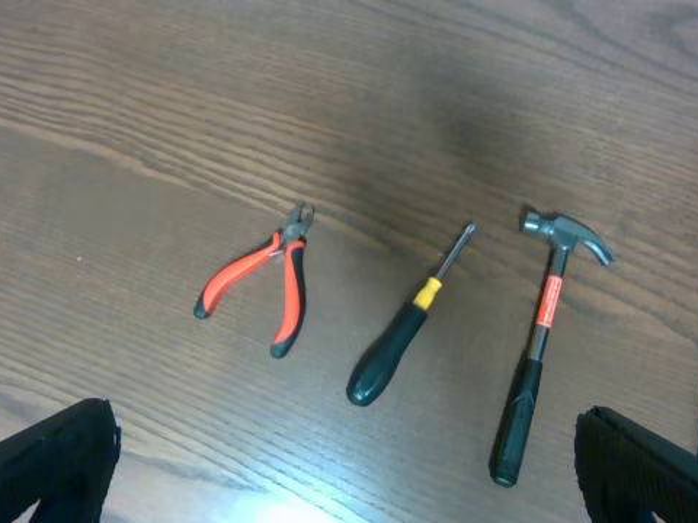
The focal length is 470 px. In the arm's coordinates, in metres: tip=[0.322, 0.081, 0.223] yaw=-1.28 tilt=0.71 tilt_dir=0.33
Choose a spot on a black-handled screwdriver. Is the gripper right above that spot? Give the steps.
Black-handled screwdriver: pixel (375, 369)
Where the gripper would land: (356, 399)
Error right in the picture ≈ 0.013 m
Error up in the picture ≈ 0.019 m
Picture right, in the arm's axes = (cos(yaw), sin(yaw)) = (cos(-1.28), sin(-1.28)) = (0.287, -0.958)
Picture up, in the arm's axes = (-sin(yaw), cos(yaw)) = (0.958, 0.287)
Move = error right * picture right + error up * picture up = 0.013 * (0.287, -0.958) + 0.019 * (0.958, 0.287) = (0.022, -0.007) m
Goal = tip + move = (0.322, 0.081) + (0.022, -0.007) = (0.344, 0.074) m
Distance to move = sqrt(0.022^2 + (-0.007)^2) = 0.023 m
Lined up (within 0.02 m)? 0.023 >= 0.02, so no
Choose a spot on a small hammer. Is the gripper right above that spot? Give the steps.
Small hammer: pixel (566, 233)
Where the gripper would land: (356, 399)
Error right in the picture ≈ 0.147 m
Error up in the picture ≈ 0.112 m
Picture right, in the arm's axes = (cos(yaw), sin(yaw)) = (cos(-1.28), sin(-1.28)) = (0.287, -0.958)
Picture up, in the arm's axes = (-sin(yaw), cos(yaw)) = (0.958, 0.287)
Move = error right * picture right + error up * picture up = 0.147 * (0.287, -0.958) + 0.112 * (0.958, 0.287) = (0.149, -0.109) m
Goal = tip + move = (0.322, 0.081) + (0.149, -0.109) = (0.471, -0.028) m
Distance to move = sqrt(0.149^2 + (-0.109)^2) = 0.185 m
Lined up (within 0.02 m)? 0.185 >= 0.02, so no
